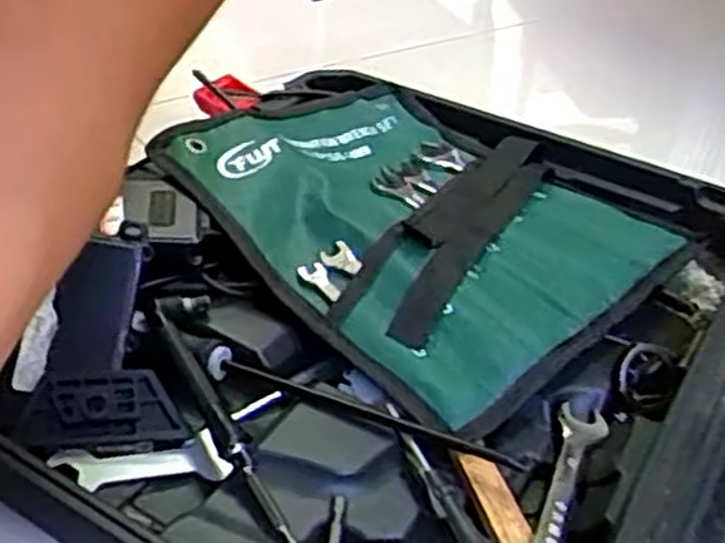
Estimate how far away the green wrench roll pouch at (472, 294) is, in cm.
52.9
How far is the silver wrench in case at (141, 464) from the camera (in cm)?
42.7
